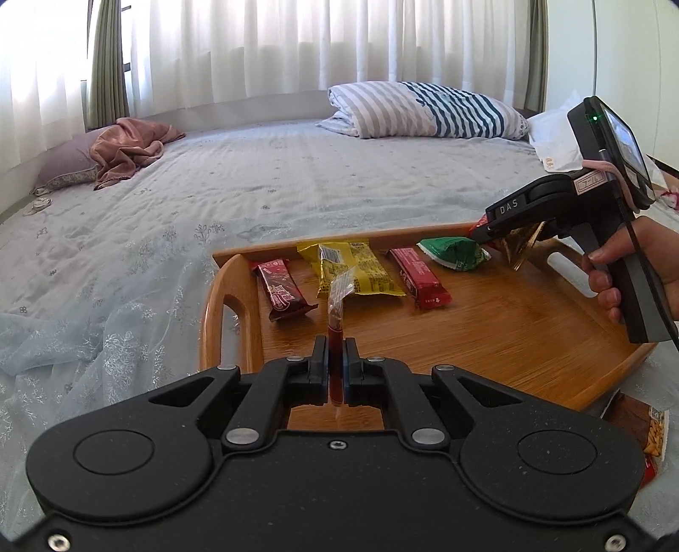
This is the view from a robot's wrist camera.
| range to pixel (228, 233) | 33 centimetres |
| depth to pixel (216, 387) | 8 centimetres |
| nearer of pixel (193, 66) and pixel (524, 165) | Pixel (524, 165) |
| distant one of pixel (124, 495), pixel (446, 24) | Pixel (446, 24) |
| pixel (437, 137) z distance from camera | 107 centimetres |
